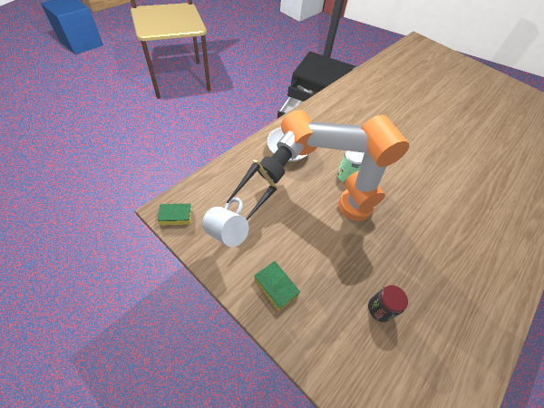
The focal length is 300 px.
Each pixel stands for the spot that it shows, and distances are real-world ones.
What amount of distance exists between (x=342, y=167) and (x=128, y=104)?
1.854 metres

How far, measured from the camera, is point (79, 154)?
6.261 feet

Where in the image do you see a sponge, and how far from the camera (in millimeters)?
[276, 286], 781 millimeters

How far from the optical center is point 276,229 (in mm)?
908

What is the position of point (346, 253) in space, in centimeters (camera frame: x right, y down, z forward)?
(22.0, 14.5, 88.2)

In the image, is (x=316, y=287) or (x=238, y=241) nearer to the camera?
(x=238, y=241)

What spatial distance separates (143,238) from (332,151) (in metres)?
1.108

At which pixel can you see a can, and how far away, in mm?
[349,164], 954 mm

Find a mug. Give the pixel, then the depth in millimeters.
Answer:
(226, 224), 681 millimeters

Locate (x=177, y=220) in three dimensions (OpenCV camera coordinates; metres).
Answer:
(-0.271, 0.048, 0.872)

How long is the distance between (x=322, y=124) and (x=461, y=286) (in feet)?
1.988

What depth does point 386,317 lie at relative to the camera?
74.0 centimetres

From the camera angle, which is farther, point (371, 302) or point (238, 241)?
point (371, 302)

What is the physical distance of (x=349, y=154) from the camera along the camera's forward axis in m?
0.955

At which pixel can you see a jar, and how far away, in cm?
[388, 303], 70.8 cm

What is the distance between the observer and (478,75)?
1491 mm

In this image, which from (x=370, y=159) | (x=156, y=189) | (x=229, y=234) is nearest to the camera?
(x=229, y=234)

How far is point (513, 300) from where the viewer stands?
839 millimetres

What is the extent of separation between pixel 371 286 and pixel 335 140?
1.350ft

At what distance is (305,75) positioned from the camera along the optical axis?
6.013 feet

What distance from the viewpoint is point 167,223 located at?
2.888ft
